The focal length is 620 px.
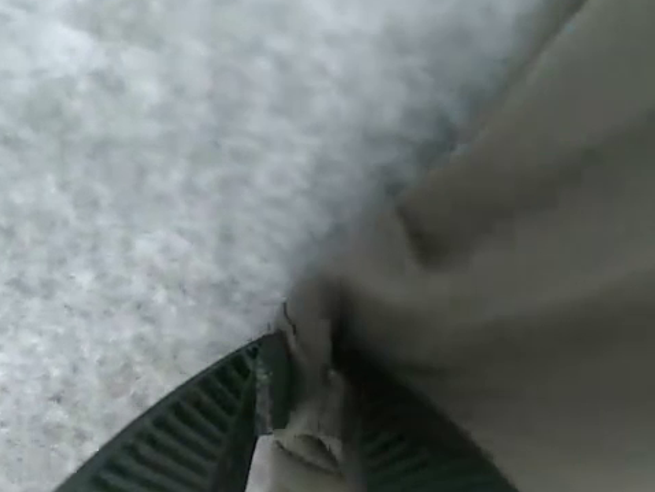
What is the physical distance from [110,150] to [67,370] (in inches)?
2.30

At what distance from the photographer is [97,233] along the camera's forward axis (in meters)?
0.122

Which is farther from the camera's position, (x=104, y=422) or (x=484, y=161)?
(x=104, y=422)

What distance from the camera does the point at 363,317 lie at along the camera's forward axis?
4.55 inches

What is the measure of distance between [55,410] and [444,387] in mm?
94

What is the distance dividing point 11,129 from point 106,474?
0.211 ft

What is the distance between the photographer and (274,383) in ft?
0.388

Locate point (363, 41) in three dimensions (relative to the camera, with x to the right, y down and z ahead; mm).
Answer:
(6, -32, 96)

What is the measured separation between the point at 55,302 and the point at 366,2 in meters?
0.089

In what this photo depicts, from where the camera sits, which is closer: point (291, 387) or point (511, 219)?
point (511, 219)

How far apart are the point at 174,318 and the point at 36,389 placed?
0.044m

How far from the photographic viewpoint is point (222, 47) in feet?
0.327

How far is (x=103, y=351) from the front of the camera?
13.8cm

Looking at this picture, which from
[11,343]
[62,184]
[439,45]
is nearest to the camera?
[439,45]

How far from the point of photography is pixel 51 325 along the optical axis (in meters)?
0.135

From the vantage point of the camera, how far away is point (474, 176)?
0.328ft

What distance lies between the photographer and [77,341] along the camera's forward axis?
137 mm

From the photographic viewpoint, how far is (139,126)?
0.109m

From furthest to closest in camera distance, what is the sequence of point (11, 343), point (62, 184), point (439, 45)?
point (11, 343) → point (62, 184) → point (439, 45)

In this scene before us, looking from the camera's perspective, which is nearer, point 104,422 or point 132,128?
point 132,128

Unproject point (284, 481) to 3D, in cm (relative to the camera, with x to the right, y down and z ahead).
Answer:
(-1.0, 5.3, 13.8)

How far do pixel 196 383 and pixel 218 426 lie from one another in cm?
1.3

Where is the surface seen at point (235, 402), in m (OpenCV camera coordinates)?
(-0.016, 0.027, 0.108)
